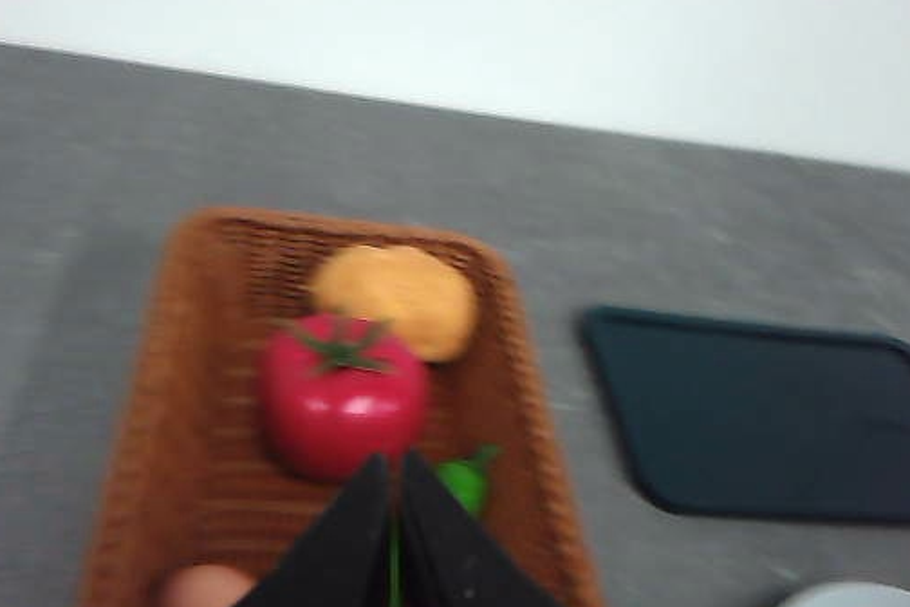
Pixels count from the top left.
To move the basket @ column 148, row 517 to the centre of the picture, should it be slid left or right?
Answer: Right.
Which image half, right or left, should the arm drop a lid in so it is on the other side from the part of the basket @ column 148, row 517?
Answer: Right.
